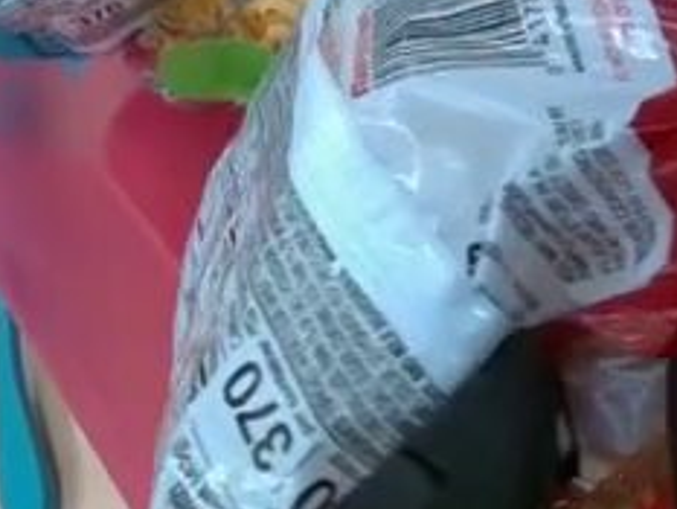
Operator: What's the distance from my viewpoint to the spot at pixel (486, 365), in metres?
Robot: 0.094 metres
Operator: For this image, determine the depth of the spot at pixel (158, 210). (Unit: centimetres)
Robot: 31.7 centimetres
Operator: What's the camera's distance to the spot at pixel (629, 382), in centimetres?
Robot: 10.2 centimetres
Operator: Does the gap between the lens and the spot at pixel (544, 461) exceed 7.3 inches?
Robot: No
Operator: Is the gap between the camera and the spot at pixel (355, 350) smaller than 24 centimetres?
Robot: Yes
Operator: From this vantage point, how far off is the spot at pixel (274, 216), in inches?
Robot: 4.9 inches
